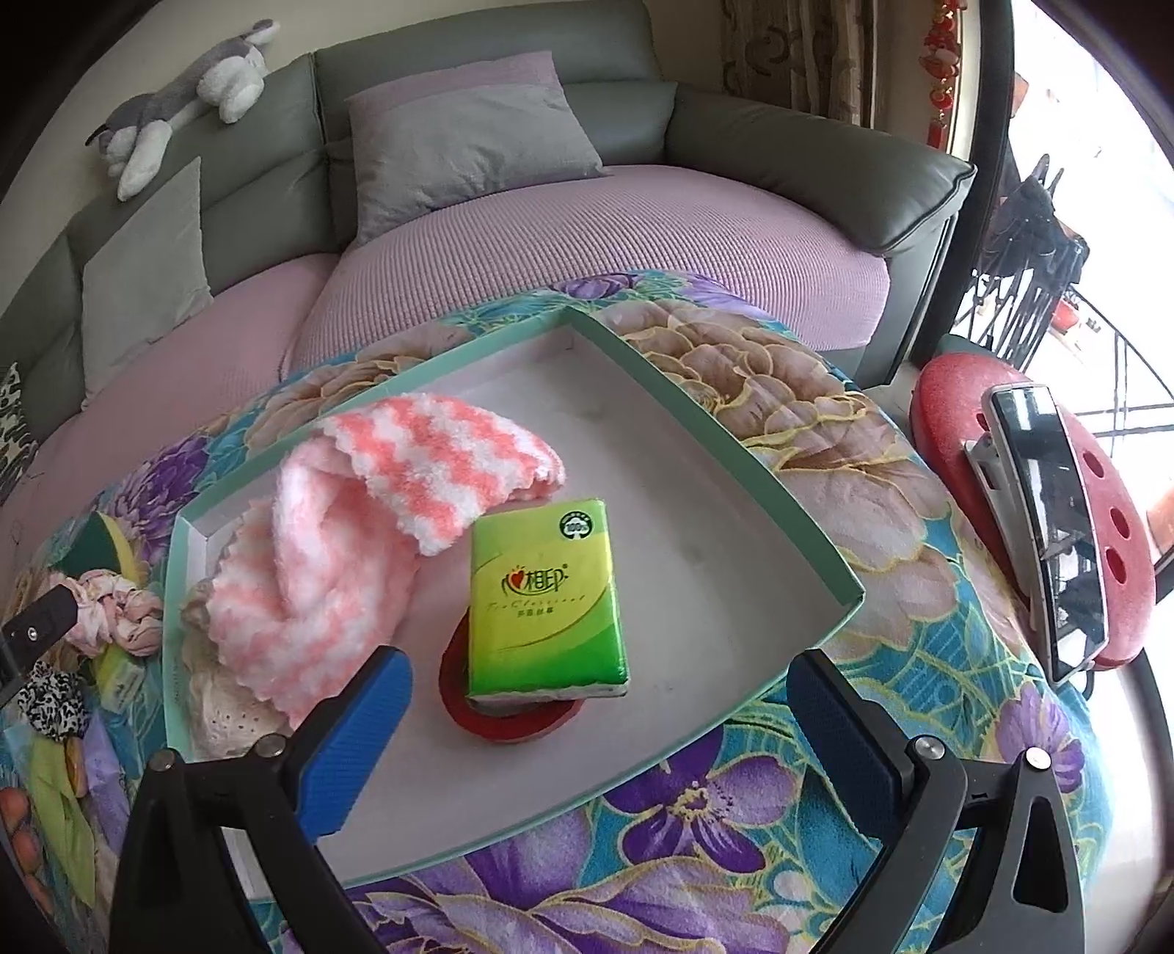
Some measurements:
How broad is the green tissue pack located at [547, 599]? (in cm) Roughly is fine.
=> 4 centimeters
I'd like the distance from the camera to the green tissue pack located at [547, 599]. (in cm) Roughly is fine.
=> 13 centimeters
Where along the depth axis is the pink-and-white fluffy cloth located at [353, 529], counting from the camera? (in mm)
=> 161 millimeters
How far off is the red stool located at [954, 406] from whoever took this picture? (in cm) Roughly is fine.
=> 24 centimeters
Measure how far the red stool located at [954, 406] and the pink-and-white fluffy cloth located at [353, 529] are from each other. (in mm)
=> 374 millimeters
